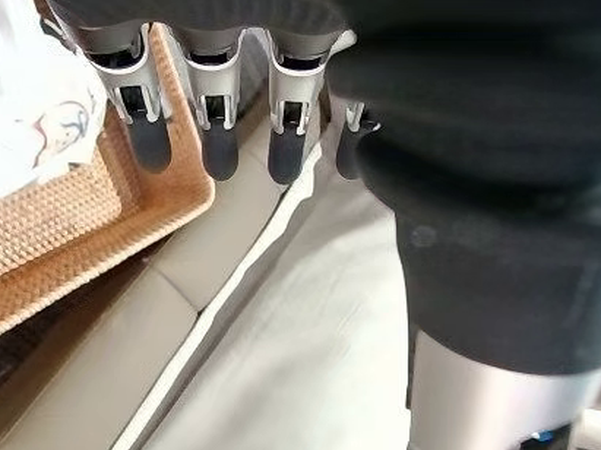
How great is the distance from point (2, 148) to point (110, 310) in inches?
6.85

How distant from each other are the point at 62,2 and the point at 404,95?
0.065 m

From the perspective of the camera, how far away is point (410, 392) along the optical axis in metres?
0.080

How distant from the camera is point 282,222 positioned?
622 millimetres

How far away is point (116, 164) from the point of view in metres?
0.519

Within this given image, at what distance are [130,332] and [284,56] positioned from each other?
0.370m

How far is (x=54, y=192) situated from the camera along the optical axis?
454mm

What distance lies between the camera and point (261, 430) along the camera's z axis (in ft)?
1.316

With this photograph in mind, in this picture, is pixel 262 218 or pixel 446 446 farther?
pixel 262 218

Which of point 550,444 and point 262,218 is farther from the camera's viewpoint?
point 262,218

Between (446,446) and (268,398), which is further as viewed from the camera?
(268,398)

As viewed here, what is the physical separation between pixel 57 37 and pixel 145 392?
0.342 meters

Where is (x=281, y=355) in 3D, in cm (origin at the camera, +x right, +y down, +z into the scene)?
(-1.8, 13.3, 45.5)

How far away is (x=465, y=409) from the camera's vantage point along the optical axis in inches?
2.60

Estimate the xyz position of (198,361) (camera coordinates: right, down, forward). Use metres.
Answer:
(-0.104, 0.142, 0.455)

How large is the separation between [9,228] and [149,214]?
0.142m

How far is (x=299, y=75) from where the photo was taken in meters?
0.139

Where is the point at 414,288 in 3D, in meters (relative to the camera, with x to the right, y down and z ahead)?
(0.016, 0.009, 0.065)

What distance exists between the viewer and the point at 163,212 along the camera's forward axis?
502 mm

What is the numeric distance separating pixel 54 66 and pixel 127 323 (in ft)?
0.793

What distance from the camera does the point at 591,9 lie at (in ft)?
0.148

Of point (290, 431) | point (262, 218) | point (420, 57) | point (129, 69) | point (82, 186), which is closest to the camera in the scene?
point (420, 57)

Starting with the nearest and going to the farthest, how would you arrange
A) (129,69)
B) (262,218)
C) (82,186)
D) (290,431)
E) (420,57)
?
(420,57) → (129,69) → (290,431) → (82,186) → (262,218)
